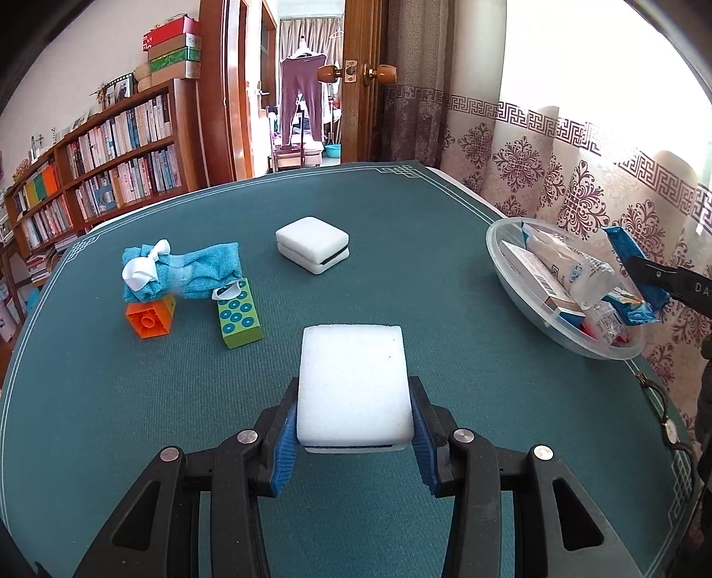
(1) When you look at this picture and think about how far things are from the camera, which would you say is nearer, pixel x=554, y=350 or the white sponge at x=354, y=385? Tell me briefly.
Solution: the white sponge at x=354, y=385
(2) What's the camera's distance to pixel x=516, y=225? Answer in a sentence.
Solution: The camera is 11.6 inches from pixel x=516, y=225.
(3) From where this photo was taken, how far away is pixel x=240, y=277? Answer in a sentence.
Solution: I'd estimate 7.9 inches.
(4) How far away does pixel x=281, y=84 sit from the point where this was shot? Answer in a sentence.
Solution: It's roughly 67.9 inches from the lens.
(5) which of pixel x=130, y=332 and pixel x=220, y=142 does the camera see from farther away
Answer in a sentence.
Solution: Pixel x=220, y=142 lies farther out.
